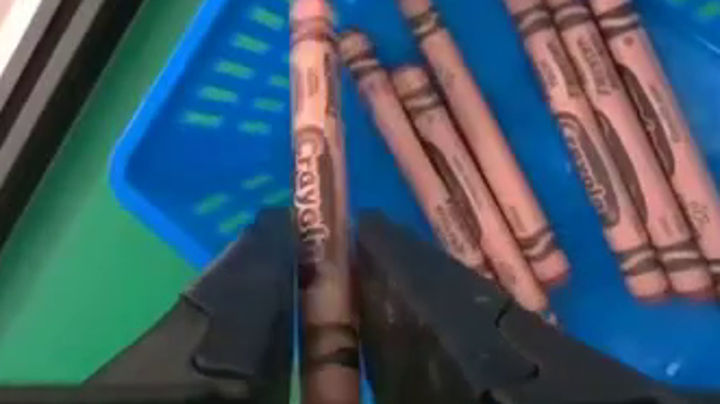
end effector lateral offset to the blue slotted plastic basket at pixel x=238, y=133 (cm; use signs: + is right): -1.6
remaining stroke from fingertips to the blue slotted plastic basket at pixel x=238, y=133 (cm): 7.2
